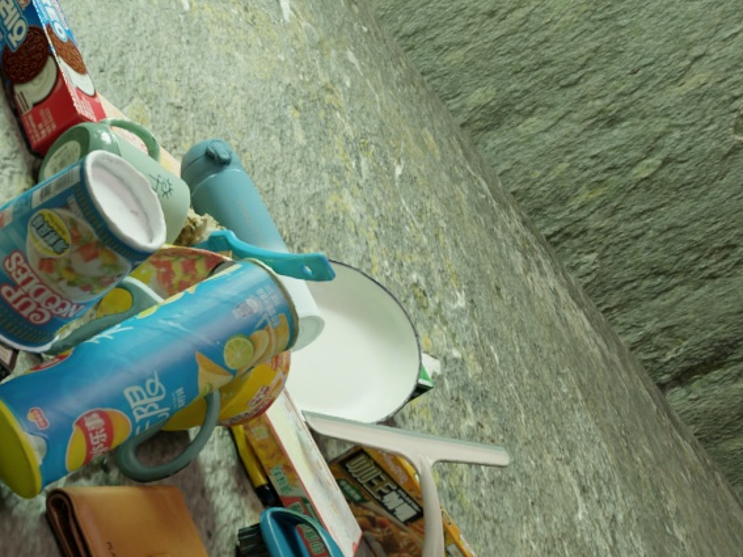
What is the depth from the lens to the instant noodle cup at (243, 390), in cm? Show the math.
Edges: (148, 260), (247, 422)
Real span across the line of sight ≈ 14.6 cm
Apparent span = √((247 - 148)² + (422 - 260)²) = 190 px
Focal length ≈ 1200 px
Distance from the camera = focal length × real span / apparent span = 1200 × 14.6 / 190 = 92.2 cm
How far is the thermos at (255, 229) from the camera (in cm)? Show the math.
Edges: (194, 144), (307, 344)
Real span across the line of sight ≈ 21.3 cm
Apparent span = √((307 - 194)² + (344 - 144)²) = 230 px
Distance from the camera = focal length × real span / apparent span = 1200 × 21.3 / 230 = 111.1 cm
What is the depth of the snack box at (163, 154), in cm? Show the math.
Edges: (98, 99), (186, 186)
Real span across the line of sight ≈ 11.8 cm
Apparent span = √((186 - 98)² + (186 - 99)²) = 124 px
Distance from the camera = focal length × real span / apparent span = 1200 × 11.8 / 124 = 114.2 cm
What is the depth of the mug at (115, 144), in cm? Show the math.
Edges: (52, 144), (189, 210)
Real span across the line of sight ≈ 12.7 cm
Apparent span = √((189 - 52)² + (210 - 144)²) = 152 px
Distance from the camera = focal length × real span / apparent span = 1200 × 12.7 / 152 = 100.3 cm
